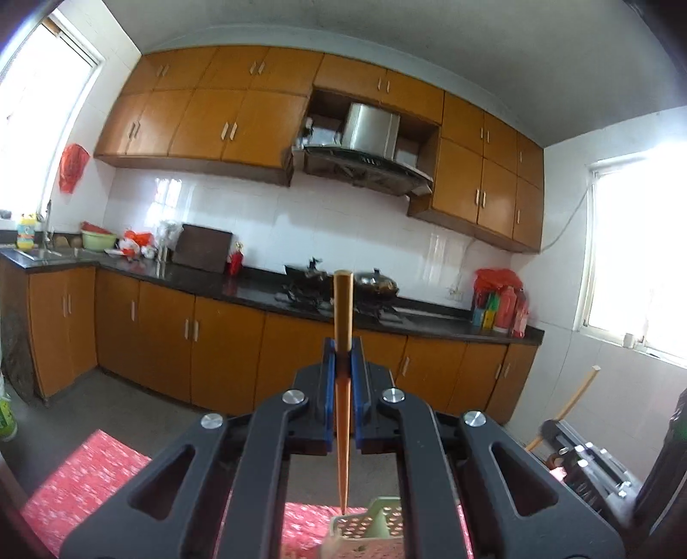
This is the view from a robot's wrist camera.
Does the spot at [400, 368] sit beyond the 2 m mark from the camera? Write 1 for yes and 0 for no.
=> 0
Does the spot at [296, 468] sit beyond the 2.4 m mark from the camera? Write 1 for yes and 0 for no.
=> 0
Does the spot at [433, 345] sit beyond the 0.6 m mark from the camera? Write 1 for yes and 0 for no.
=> 1
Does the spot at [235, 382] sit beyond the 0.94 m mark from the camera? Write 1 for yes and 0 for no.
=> 1
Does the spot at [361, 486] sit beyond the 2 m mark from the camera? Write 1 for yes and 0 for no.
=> 0
